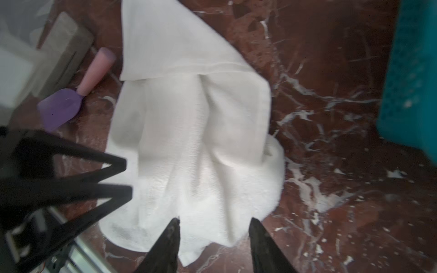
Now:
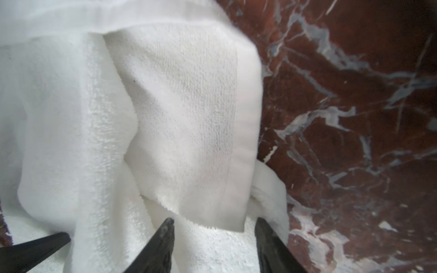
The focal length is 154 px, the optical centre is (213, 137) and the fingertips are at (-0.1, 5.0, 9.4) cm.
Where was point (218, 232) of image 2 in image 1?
[246, 176]
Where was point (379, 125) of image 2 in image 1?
[324, 118]
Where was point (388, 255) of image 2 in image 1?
[343, 190]
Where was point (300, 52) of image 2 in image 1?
[286, 87]
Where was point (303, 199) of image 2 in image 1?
[293, 158]
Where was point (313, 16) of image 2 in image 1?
[291, 74]
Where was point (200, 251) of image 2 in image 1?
[234, 186]
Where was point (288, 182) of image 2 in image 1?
[285, 148]
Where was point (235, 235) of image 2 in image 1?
[256, 173]
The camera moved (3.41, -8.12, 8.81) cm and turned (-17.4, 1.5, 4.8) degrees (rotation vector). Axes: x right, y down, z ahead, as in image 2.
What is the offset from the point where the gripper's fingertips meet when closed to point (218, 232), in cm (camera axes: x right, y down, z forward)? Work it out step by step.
Match in image 1: (246, 176)
Lens distortion: small
Without the rotation = (246, 176) rotated by (17.4, -1.5, -4.8) degrees = (242, 126)
Parallax in y = 126 - 232 = -106 px
Pixels from centre = 126 - 137 = -11 px
Depth = (focal length · move down - pixels from centre · move ahead) / parallax = (154 · (-8.12) - (-11) · 8.81) / (-106) = (-1250.48 - (-96.91)) / (-106) = -1153.57 / (-106) = 10.9 cm
Right of the camera ≈ 0.4 cm
Down from the camera ≈ 6.4 cm
Offset = (right, down, depth) - fingertips = (0.4, 6.4, 10.9) - (-0.1, 5.0, 9.4) = (0.5, 1.4, 1.5) cm
Between the fingers? maybe
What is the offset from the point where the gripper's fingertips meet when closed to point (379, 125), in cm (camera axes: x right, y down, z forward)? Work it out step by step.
Match in image 1: (324, 118)
Lens distortion: small
Without the rotation = (324, 118) rotated by (17.4, -1.5, -4.8) degrees = (324, 58)
Parallax in y = 58 - 125 = -67 px
Pixels from centre = 58 - 137 = -79 px
Depth = (focal length · move down - pixels from centre · move ahead) / parallax = (154 · (-8.12) - (-79) · 8.81) / (-67) = (-1250.48 - (-695.99)) / (-67) = -554.49 / (-67) = 8.3 cm
Right of the camera = (x - centre x) · depth / focal length = (379 - 213) · 8.3 / 154 = 8.9 cm
Down from the camera = (y - centre y) · depth / focal length = (125 - 137) · 8.3 / 154 = -0.6 cm
Offset = (right, down, depth) - fingertips = (8.9, -0.6, 8.3) - (-0.1, 5.0, 9.4) = (9.0, -5.6, -1.1) cm
Between the fingers? no
